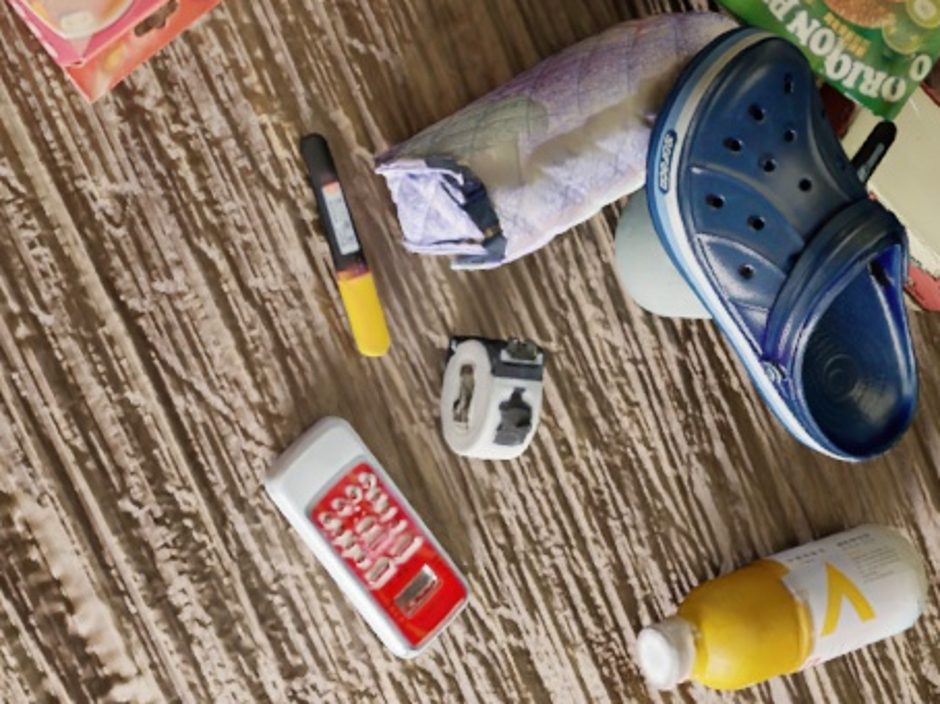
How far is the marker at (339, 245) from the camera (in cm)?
101.3
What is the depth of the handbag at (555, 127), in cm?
102.1
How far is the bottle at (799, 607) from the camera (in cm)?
112.9
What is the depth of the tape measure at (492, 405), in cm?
102.8
